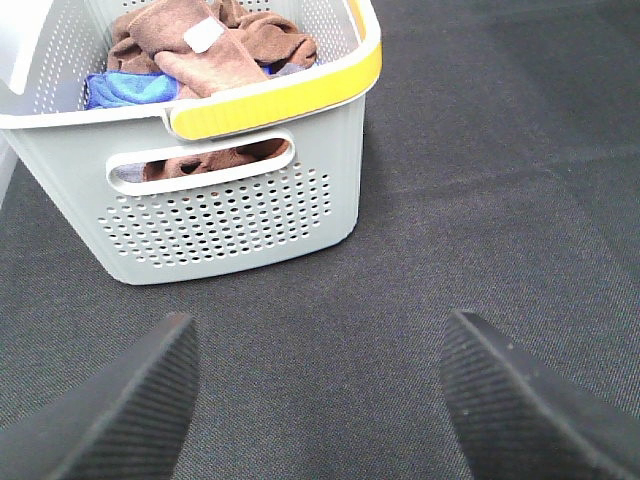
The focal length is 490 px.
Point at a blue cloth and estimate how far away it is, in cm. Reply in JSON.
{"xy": [112, 89], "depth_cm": 47.8}
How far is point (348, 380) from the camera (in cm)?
36.5
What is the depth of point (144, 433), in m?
0.09
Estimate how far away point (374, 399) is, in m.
0.36
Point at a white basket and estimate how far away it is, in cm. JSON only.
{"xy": [285, 207], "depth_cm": 37.3}
